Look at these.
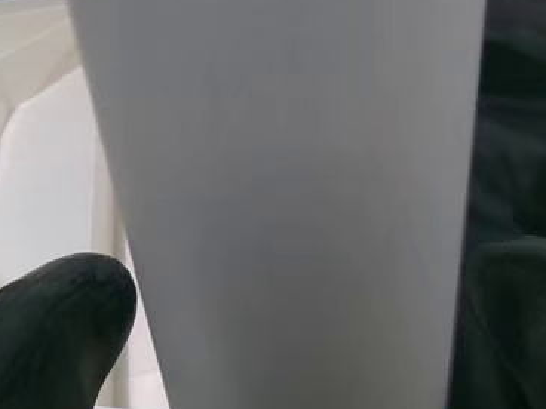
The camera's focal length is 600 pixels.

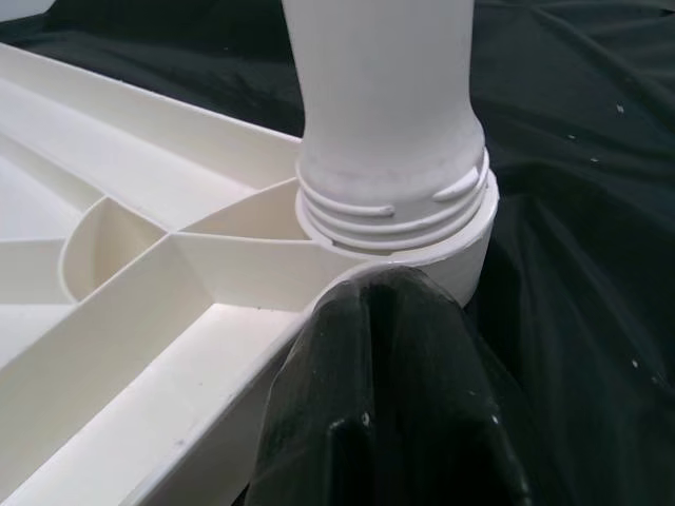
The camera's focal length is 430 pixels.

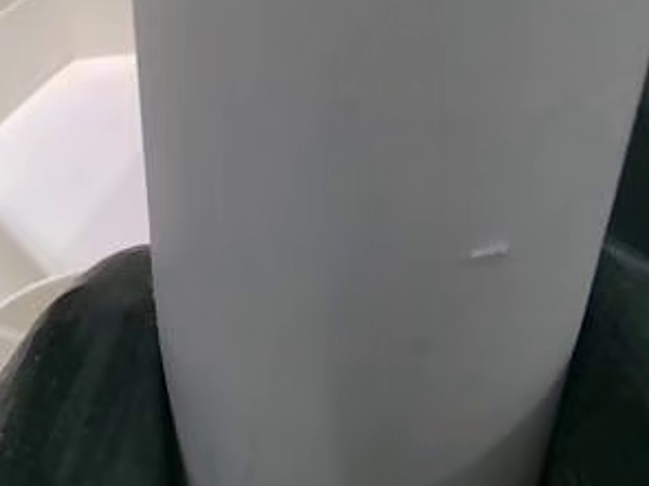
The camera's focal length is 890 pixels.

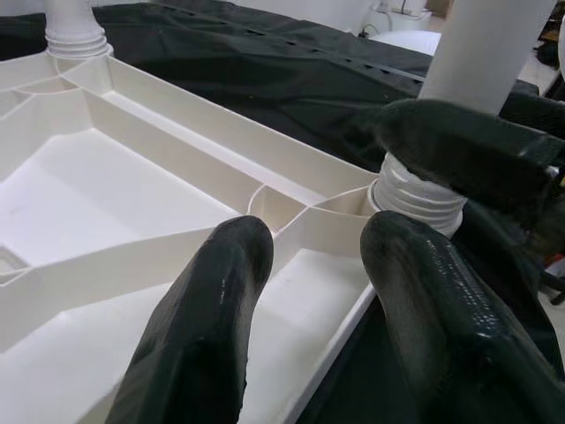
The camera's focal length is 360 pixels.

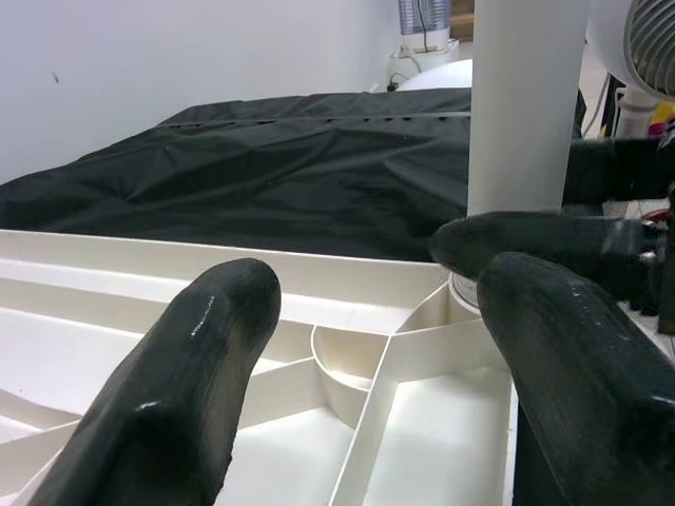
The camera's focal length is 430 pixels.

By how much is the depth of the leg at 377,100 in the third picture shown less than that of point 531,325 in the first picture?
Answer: 0.020m.
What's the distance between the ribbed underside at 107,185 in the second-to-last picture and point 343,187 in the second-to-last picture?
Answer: 0.153m.
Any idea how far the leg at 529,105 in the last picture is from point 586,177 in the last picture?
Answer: 0.060m.
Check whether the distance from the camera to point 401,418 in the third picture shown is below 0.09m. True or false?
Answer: True.
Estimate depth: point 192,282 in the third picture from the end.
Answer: 0.062m.
